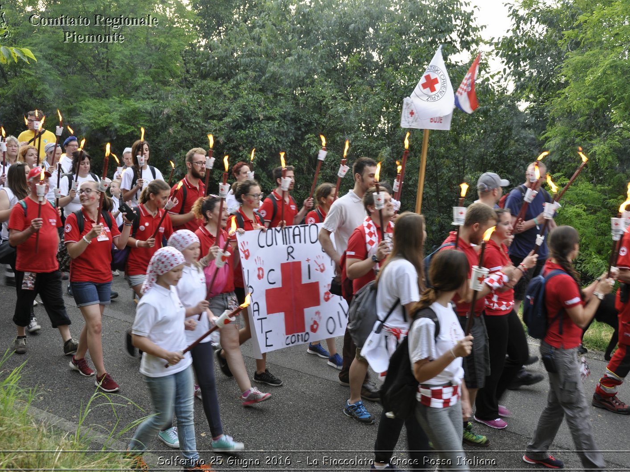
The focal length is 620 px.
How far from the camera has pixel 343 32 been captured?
14442mm

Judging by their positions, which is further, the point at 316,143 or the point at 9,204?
the point at 316,143

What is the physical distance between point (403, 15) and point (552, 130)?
15.2 ft

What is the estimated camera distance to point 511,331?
4.93m

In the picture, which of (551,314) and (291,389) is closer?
(551,314)

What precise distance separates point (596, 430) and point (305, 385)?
2.48 meters

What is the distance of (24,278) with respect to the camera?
19.9 feet

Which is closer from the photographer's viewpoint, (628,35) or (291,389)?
(291,389)

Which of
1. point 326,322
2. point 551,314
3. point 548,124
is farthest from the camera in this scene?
point 548,124

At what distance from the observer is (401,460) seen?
435 cm

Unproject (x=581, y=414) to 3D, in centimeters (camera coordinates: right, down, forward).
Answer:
(172, 116, 395)

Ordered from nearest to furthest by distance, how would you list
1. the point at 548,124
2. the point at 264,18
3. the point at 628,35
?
the point at 628,35 → the point at 548,124 → the point at 264,18

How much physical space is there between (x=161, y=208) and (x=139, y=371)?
64.4 inches

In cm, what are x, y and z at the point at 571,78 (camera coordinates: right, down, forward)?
(439, -269, 1049)

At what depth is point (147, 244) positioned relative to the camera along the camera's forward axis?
605cm

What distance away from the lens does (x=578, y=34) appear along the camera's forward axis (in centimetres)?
1062

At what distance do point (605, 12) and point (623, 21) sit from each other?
1.13 feet

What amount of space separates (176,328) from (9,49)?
278 cm

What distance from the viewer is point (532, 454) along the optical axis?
14.1ft

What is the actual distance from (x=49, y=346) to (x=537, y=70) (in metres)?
10.8

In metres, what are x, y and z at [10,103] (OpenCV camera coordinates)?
(-8.08, -3.53, 16.58)

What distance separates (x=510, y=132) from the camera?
12879 mm

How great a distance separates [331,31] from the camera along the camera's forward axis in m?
14.4
